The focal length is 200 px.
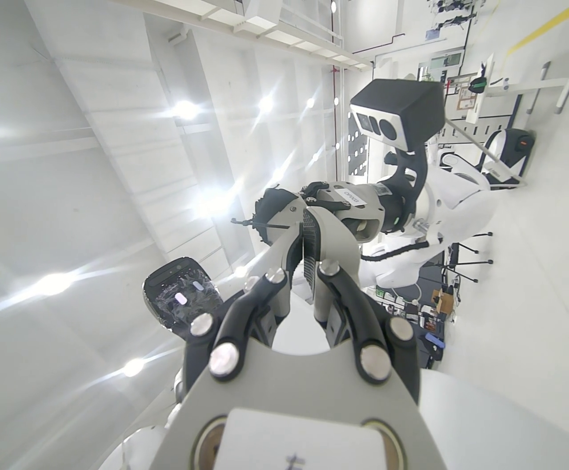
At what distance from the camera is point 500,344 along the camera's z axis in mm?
1695

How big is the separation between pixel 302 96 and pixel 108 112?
410.3cm

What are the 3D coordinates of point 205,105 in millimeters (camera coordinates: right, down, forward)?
(-1617, -1927, 3329)

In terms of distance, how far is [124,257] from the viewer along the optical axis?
2.979 m

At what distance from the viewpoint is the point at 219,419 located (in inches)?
2.00

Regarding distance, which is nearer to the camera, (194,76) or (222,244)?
(194,76)

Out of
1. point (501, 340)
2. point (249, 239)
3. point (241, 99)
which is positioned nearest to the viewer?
point (501, 340)

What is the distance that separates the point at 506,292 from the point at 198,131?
4.534 metres

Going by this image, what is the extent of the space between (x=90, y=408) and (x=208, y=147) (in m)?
4.357

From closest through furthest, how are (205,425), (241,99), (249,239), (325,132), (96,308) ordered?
(205,425) < (96,308) < (241,99) < (249,239) < (325,132)

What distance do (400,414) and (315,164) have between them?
6388mm

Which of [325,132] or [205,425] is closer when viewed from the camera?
[205,425]

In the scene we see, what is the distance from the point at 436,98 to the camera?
0.155 m

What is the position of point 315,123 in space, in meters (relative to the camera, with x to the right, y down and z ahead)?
(0.402, -2.804, 5.755)

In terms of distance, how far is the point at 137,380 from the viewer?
129.98 inches

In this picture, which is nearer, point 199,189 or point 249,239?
point 199,189

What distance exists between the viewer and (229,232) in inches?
169.27

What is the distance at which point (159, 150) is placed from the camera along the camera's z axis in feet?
9.441

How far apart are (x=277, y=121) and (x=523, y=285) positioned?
476.3cm

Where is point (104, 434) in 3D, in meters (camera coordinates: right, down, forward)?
(-3.021, 3.284, 2.983)

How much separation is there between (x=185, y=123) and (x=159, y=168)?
0.884m

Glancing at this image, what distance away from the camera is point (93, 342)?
2828mm

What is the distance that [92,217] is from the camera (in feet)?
8.631
